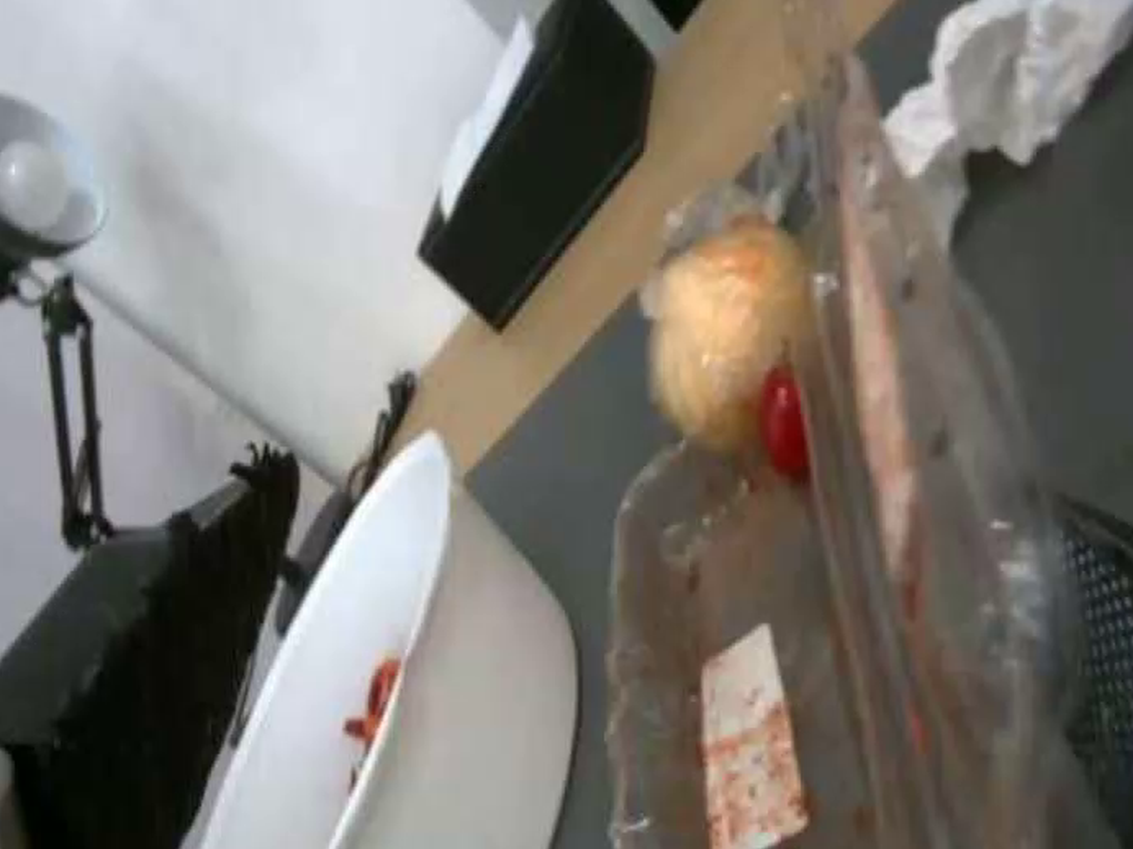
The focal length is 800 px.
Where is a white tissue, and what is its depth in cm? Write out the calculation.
Position in the image: (1020, 56)
Opposite edges: (975, 0), (1091, 82)
Span in the image = √((1091 − 975)² + (82 − 0)²) = 142 px
Actual span ≈ 4.6 cm
Distance = focal length × actual span / span in the image = 800 × 4.6 / 142 = 25.9 cm
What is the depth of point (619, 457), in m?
0.438
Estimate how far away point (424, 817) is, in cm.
29.6
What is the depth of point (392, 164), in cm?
84.8
